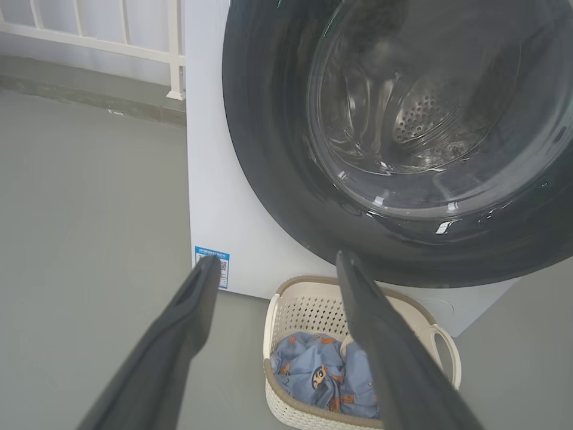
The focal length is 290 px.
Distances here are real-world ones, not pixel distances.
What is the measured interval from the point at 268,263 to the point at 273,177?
204 mm

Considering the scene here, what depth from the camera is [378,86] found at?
0.37 metres

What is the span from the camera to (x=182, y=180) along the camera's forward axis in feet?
2.99

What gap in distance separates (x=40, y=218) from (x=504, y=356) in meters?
1.11

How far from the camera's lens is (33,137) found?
3.147ft

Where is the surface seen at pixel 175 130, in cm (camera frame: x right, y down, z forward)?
(-44.7, -33.9, 117.6)

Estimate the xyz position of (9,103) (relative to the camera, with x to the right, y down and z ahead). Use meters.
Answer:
(-1.096, -0.443, 1.106)

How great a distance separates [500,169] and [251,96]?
34.3 centimetres

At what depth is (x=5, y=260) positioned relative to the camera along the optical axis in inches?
23.05

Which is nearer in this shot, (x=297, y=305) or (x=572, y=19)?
(x=572, y=19)

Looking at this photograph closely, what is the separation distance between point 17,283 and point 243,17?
0.64 m

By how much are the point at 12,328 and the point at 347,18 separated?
2.292 feet

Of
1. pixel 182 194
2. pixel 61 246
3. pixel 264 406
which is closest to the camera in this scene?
pixel 264 406

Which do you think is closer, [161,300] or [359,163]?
[359,163]

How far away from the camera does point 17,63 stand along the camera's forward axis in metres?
1.21

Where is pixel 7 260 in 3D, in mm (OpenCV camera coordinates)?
(-576, 93, 589)

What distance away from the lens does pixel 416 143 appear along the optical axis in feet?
1.37

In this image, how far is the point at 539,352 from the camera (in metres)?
0.66

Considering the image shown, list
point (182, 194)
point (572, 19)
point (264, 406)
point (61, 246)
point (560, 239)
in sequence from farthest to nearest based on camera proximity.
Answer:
point (182, 194), point (61, 246), point (264, 406), point (560, 239), point (572, 19)

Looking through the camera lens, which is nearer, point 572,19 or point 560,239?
point 572,19

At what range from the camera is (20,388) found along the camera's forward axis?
1.394ft

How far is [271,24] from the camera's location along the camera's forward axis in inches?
11.56

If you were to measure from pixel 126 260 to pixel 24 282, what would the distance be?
18.5 cm
